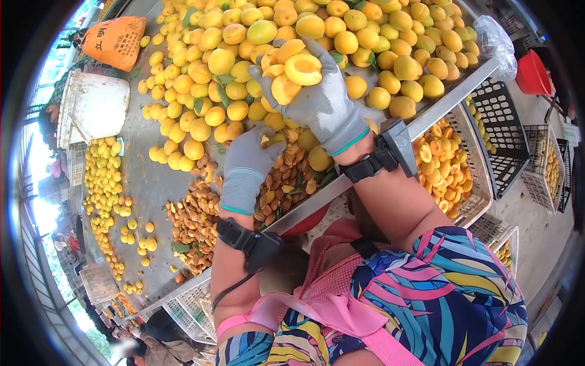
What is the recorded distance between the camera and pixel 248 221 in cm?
26.9

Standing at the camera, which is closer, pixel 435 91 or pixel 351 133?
pixel 351 133

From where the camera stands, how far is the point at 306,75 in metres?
0.187

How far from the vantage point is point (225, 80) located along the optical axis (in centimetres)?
28.9

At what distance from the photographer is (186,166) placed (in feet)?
1.275

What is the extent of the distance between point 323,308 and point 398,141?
0.238m

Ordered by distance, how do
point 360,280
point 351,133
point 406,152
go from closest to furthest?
point 406,152 < point 351,133 < point 360,280

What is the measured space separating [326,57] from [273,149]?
0.550 ft

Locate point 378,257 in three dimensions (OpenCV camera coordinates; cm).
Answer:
(11.8, 10.4, 25.4)

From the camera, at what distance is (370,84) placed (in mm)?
328

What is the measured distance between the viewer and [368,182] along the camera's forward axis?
0.228 meters

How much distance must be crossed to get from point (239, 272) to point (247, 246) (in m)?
0.046

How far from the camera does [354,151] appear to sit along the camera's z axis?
0.218 metres

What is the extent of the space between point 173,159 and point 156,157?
81 millimetres

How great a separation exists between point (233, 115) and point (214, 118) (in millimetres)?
45

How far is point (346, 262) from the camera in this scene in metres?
0.339

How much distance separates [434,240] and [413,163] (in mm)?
104

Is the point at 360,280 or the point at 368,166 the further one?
the point at 360,280

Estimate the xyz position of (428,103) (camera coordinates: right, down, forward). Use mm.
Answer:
(258, -174, 286)

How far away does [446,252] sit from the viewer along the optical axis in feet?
0.524

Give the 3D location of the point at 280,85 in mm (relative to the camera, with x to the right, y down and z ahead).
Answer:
(-25, -127, 205)

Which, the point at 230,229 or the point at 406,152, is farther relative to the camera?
the point at 230,229

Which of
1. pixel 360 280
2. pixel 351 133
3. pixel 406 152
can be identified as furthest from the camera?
pixel 360 280
